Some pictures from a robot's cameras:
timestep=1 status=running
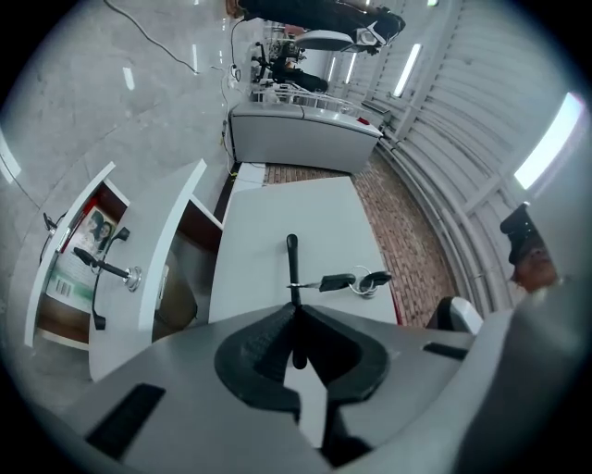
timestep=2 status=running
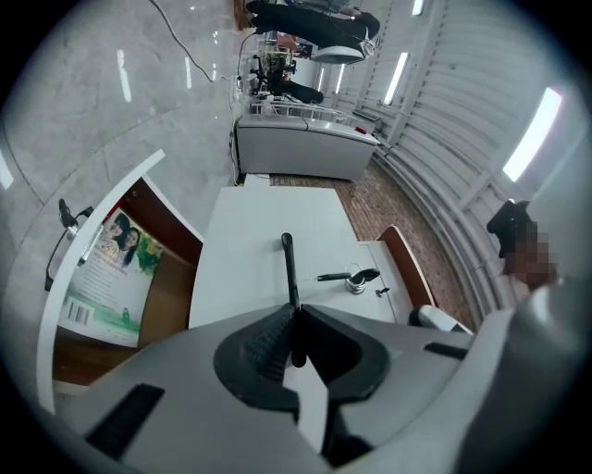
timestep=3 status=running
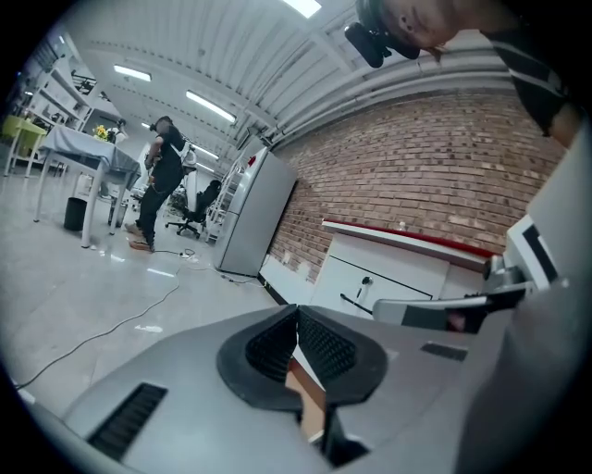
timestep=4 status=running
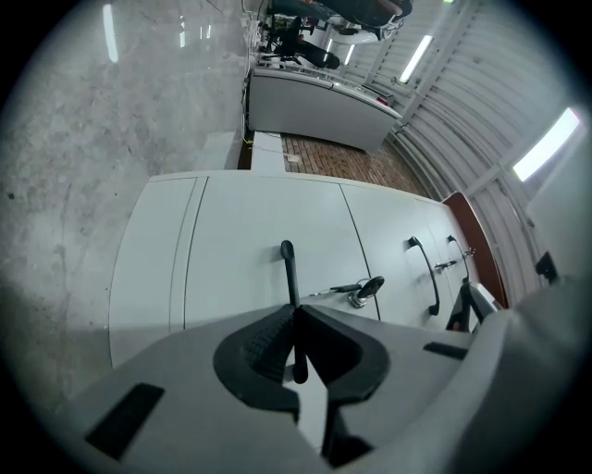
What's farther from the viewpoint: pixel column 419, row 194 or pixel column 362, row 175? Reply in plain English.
Probably pixel column 419, row 194.

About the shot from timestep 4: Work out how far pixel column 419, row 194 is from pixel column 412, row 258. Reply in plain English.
Around 204 cm, point to point.

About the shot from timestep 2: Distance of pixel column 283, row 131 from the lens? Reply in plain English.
About 112 cm.

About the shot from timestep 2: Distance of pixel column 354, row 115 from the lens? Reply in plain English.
Somewhere near 307 cm.

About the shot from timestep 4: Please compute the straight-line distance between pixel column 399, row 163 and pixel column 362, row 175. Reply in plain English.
Looks like 119 cm.

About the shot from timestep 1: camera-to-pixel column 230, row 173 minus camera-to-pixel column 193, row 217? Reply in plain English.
About 102 cm.

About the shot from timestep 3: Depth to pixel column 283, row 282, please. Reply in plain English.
Its depth is about 137 cm.

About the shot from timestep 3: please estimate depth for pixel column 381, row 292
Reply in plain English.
29 cm from the camera.

